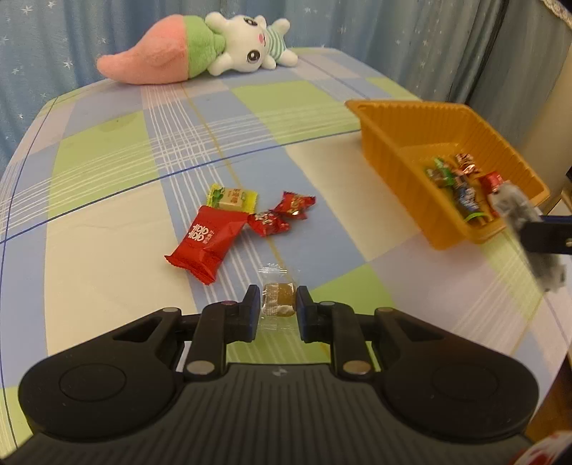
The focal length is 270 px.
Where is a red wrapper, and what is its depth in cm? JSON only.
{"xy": [211, 234], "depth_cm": 19.9}
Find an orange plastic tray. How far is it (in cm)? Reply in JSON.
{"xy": [404, 136], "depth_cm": 33.0}
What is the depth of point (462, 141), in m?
0.365
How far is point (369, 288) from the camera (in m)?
0.212
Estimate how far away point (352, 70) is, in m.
0.525
